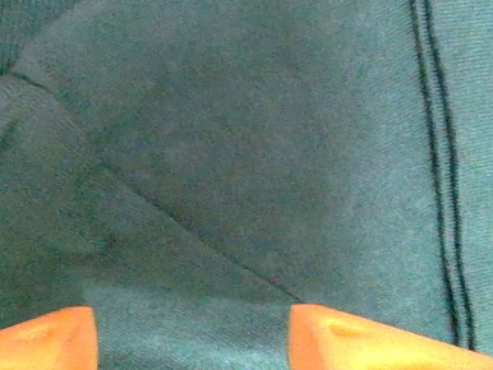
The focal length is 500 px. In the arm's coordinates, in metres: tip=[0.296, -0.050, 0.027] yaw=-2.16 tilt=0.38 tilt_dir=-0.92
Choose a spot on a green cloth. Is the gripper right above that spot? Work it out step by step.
Green cloth: at (213, 84)
Where the gripper would land: (185, 302)
Error right in the picture ≈ 0.007 m
Error up in the picture ≈ 0.045 m
Picture right, in the arm's axes = (cos(yaw), sin(yaw)) = (cos(-2.16), sin(-2.16)) = (-0.556, -0.831)
Picture up, in the arm's axes = (-sin(yaw), cos(yaw)) = (0.831, -0.556)
Move = error right × picture right + error up × picture up = 0.007 × (-0.556, -0.831) + 0.045 × (0.831, -0.556) = (0.034, -0.031) m
Goal = tip + move = (0.296, -0.050) + (0.034, -0.031) = (0.330, -0.081) m
Length of the move = √(0.034² + (-0.031)²) = 0.046 m
Lined up (within 0.02 m)? 0.046 ≥ 0.02, so no
